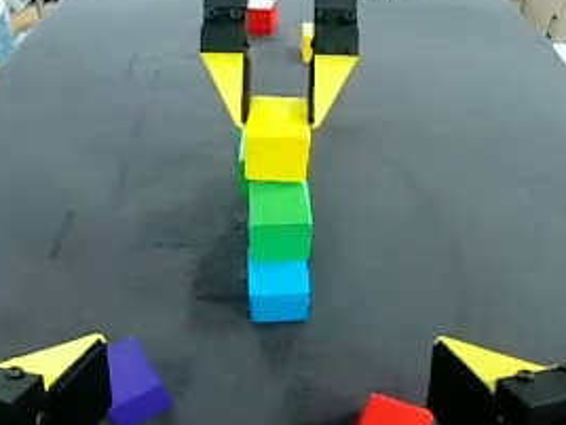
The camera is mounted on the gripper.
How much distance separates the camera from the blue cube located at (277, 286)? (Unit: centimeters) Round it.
around 22 cm
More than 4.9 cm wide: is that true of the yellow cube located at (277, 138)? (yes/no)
no
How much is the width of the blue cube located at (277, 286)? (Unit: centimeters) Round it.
around 3 cm
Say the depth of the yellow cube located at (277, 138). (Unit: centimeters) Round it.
around 21 cm
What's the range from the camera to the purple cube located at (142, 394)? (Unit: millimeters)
around 180 mm
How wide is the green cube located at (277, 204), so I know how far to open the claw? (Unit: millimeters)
around 29 mm
